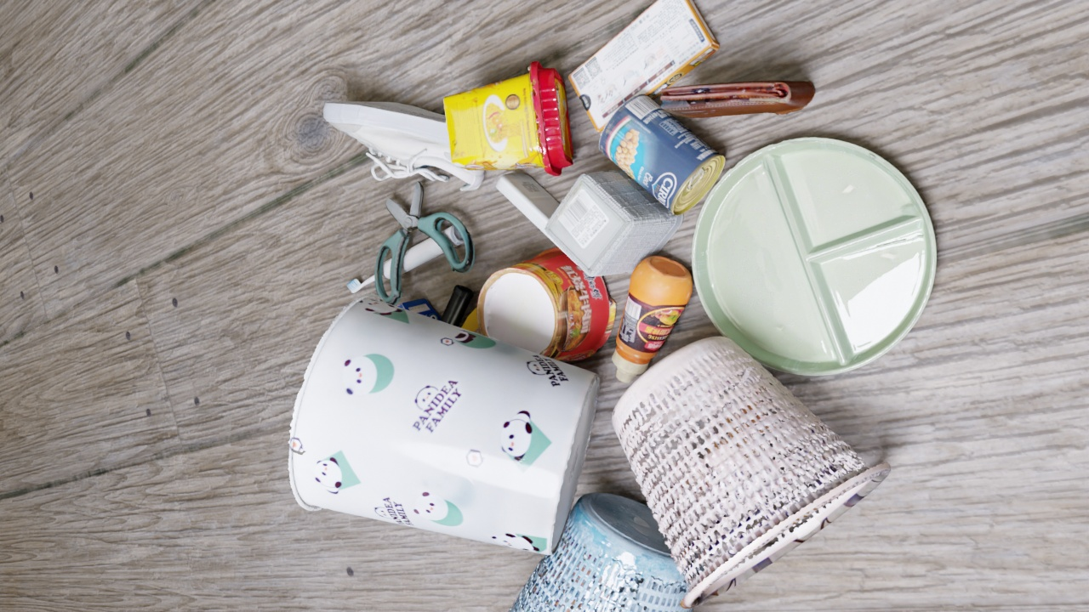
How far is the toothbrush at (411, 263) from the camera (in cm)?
105.0
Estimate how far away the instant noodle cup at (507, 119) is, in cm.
85.7
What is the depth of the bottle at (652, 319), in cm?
85.0
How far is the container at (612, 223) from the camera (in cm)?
82.1
